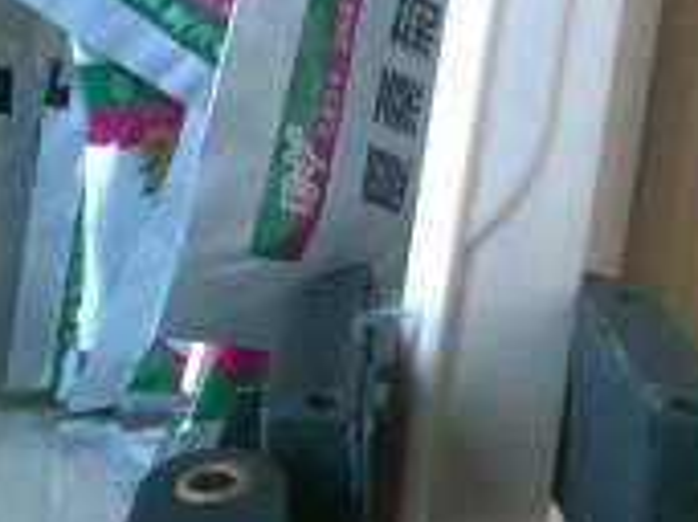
Query: which one is more distant the cream-coloured tray near <500, 238> or the point at <683, 2>
Tell me briefly. Not visible? Then just say None.
Result: I think the point at <683, 2>.
